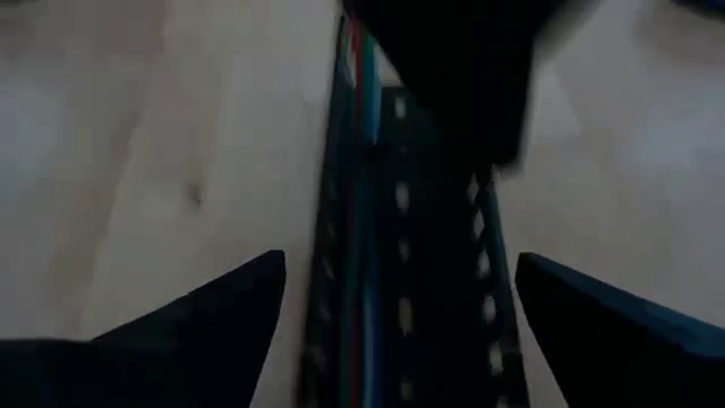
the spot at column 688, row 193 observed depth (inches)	6
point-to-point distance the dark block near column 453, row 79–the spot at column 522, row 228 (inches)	4
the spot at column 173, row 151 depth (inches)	7
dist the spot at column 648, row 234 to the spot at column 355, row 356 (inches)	5
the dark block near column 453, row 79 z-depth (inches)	3
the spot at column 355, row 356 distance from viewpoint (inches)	5
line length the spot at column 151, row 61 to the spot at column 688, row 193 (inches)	11
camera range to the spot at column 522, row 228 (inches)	6
